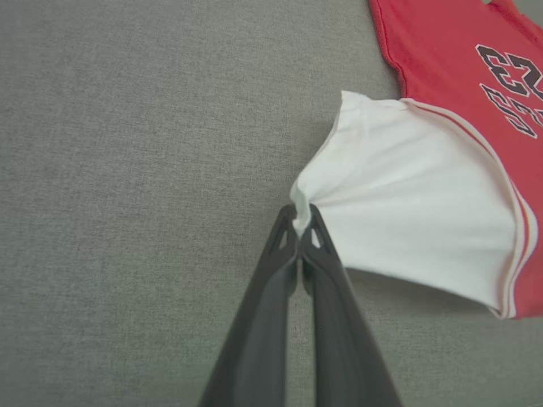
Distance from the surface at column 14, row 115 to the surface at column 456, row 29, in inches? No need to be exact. 16
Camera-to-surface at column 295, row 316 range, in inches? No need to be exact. 6
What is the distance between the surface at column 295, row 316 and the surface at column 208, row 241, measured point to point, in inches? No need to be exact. 3
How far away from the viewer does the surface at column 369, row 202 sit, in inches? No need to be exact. 6
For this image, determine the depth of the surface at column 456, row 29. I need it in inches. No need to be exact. 11
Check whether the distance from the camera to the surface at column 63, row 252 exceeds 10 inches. No.
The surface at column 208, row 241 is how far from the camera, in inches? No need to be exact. 7
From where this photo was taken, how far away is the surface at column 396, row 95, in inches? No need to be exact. 9
